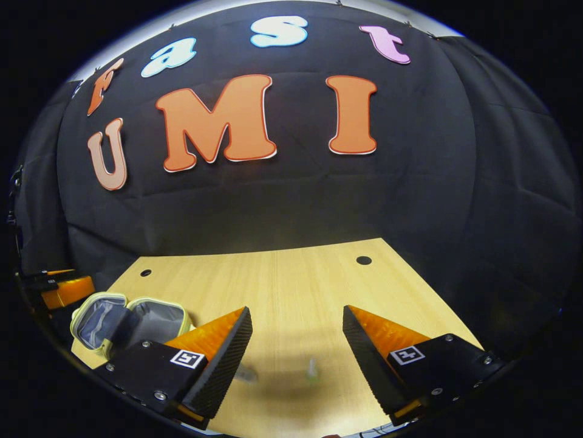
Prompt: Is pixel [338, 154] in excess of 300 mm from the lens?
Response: yes

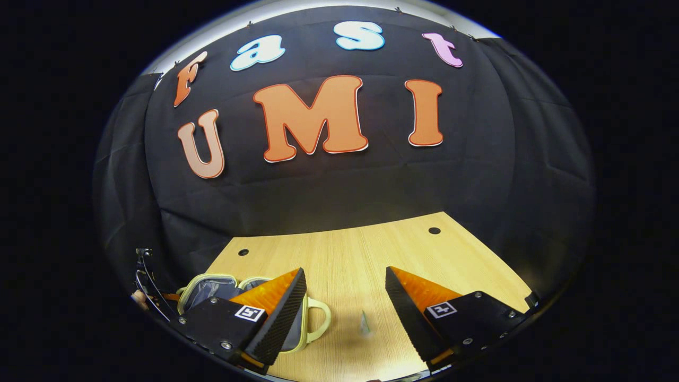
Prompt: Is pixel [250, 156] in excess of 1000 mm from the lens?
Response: no

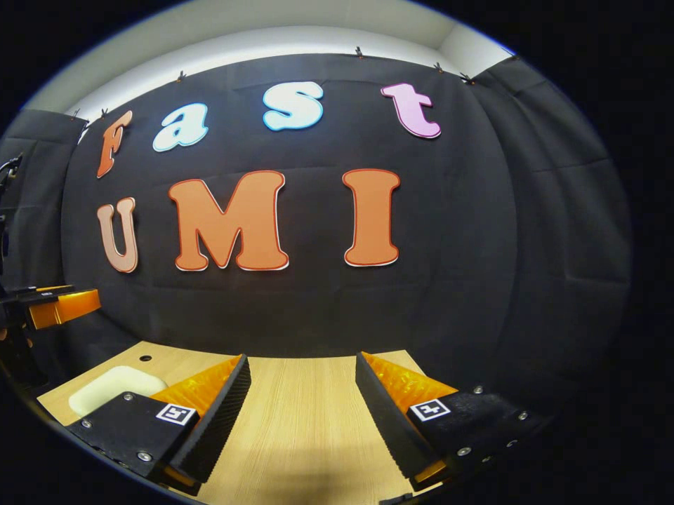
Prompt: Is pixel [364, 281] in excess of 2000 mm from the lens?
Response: no

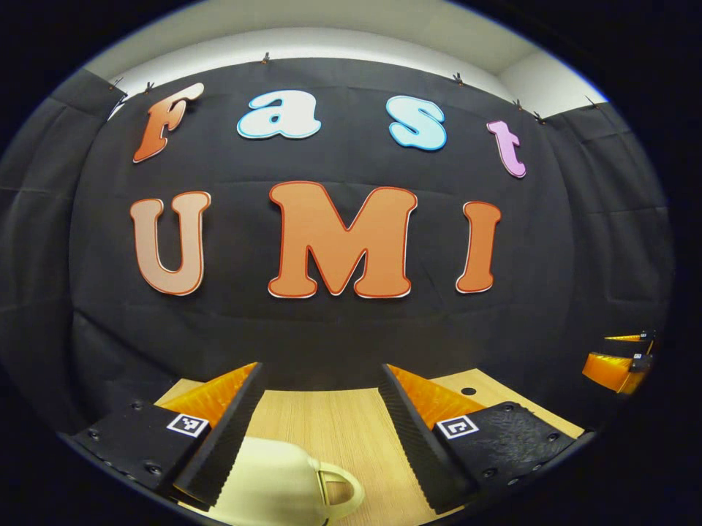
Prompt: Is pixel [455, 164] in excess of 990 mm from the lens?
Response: no

